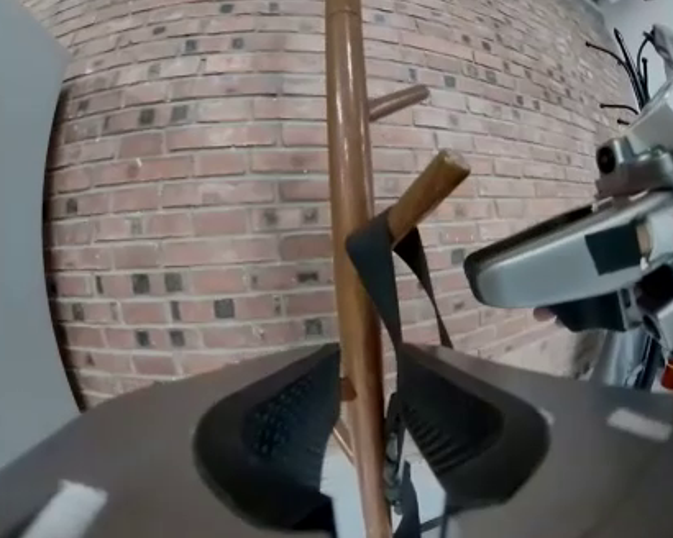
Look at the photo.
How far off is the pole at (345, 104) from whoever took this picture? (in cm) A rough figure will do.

Close to 15 cm.

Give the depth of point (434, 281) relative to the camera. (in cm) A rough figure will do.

56 cm, roughly.

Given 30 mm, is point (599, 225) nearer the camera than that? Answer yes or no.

No

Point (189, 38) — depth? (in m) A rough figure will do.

Roughly 0.39 m.

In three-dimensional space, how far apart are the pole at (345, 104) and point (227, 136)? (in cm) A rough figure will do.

I'd say 40 cm.

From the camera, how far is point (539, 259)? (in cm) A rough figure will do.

Approximately 8 cm.

